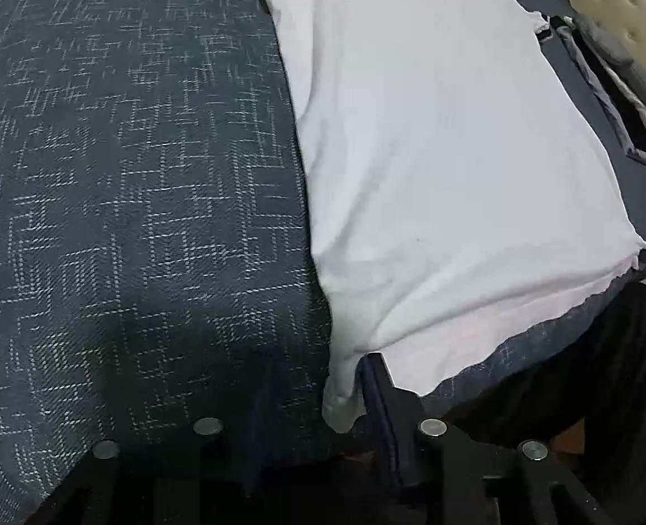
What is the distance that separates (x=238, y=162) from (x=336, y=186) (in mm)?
44

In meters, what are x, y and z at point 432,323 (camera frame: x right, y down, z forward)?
(0.050, 0.028, 0.149)

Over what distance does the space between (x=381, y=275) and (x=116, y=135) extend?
13.0cm

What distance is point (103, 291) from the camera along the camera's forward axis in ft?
0.35

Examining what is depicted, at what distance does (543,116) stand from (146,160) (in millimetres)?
352

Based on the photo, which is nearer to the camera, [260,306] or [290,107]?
[260,306]

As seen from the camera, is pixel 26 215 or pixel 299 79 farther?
pixel 299 79

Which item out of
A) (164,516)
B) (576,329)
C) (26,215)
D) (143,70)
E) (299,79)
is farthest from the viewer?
(576,329)

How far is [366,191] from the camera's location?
0.16m

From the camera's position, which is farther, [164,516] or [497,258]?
[497,258]

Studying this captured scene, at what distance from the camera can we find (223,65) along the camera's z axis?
151 mm

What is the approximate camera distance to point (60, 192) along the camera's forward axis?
107mm

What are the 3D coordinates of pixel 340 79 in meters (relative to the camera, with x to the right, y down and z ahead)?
(0.010, -0.102, 0.173)

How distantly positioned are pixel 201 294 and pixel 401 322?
0.265 ft

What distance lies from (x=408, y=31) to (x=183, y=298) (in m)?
0.25

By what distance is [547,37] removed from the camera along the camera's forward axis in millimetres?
403

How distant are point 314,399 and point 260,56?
0.17 meters

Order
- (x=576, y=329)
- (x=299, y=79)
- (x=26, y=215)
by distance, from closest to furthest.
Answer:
(x=26, y=215) < (x=299, y=79) < (x=576, y=329)

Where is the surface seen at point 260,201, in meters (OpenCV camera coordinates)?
(-0.026, -0.026, 0.141)

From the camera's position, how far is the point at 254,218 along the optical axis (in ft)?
0.45

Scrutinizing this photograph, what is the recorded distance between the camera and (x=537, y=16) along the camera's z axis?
40.7 cm

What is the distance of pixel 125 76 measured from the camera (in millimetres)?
128

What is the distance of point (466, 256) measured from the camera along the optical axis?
16.8 centimetres
